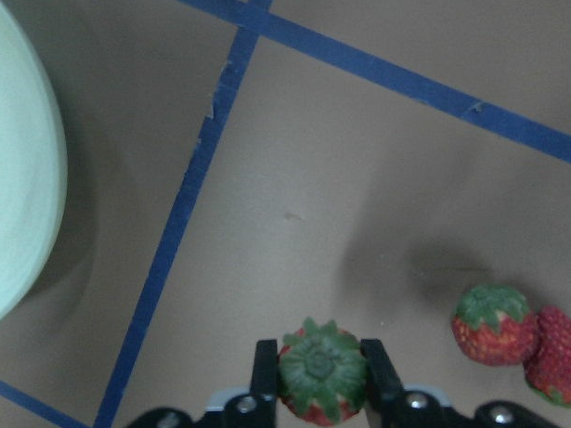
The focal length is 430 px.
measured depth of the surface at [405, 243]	7.4 inches.
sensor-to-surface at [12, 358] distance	9.3 inches.
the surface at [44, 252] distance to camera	7.4 inches.
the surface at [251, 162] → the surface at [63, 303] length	4.9 inches.
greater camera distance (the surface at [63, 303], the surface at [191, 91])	The surface at [63, 303].
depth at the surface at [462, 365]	7.7 inches.
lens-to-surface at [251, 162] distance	7.6 inches.
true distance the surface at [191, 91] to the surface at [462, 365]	6.8 inches.
